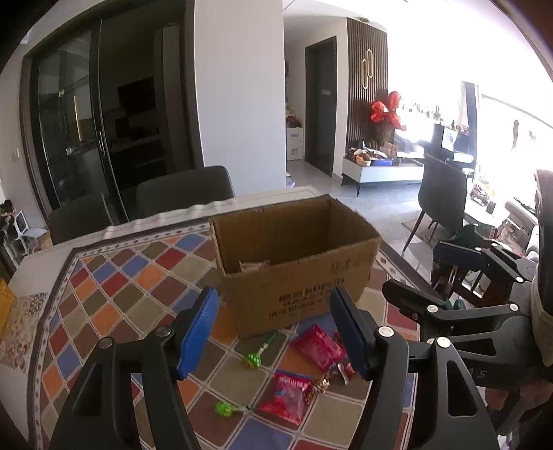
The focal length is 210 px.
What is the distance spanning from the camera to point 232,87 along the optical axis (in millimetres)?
1108

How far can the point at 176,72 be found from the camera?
1017 mm

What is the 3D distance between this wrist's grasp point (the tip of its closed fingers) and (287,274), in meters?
0.12

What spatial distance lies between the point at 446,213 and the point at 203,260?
1.44m

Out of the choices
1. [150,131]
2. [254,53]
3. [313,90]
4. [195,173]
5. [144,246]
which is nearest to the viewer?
[144,246]

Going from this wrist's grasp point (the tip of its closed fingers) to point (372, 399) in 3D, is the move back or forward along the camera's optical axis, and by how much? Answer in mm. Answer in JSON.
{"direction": "back", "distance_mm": 87}

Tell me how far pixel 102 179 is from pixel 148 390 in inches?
74.32

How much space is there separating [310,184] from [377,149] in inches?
41.49

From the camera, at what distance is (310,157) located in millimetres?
3566

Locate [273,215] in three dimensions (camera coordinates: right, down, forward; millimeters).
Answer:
(0, -34, 375)

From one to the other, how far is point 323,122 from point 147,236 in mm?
3207

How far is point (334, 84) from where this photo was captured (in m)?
2.35

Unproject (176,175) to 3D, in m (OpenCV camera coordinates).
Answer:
(-0.357, -0.220, 0.702)

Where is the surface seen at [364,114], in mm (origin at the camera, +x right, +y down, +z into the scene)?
(1150, -1537, 2205)

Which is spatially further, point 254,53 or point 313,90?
point 313,90

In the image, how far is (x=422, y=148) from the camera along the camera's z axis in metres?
2.74

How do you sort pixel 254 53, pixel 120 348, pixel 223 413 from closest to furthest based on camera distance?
pixel 120 348
pixel 223 413
pixel 254 53

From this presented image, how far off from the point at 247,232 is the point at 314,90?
3536 mm

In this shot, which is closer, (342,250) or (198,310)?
(198,310)

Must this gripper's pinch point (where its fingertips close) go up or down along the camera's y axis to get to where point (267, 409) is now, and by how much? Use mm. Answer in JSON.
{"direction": "down", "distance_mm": 188}

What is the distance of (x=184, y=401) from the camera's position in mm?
222

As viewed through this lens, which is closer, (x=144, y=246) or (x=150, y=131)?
(x=144, y=246)

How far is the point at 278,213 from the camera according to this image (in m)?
0.38

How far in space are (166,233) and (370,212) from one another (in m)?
2.09

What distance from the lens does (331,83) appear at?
2.39 metres

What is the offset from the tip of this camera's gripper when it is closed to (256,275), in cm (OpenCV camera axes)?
(-1.9, 1.1, 10.8)

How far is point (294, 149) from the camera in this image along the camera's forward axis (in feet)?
11.70
